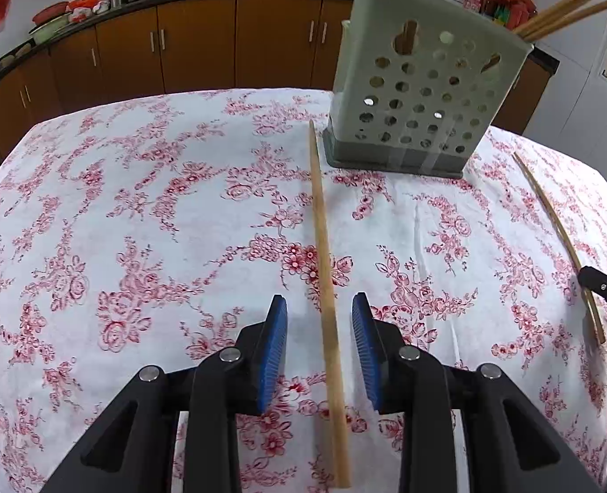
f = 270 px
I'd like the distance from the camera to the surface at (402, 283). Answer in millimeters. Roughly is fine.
The surface at (402, 283) sits about 146 millimeters away.
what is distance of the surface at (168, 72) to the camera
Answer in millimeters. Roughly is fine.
Maybe 1012 millimeters.
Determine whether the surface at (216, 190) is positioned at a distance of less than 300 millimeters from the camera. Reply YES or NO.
YES
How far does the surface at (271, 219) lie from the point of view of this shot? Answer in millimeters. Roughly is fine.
Close to 166 millimeters.
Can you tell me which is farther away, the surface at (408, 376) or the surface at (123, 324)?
The surface at (123, 324) lies farther out.
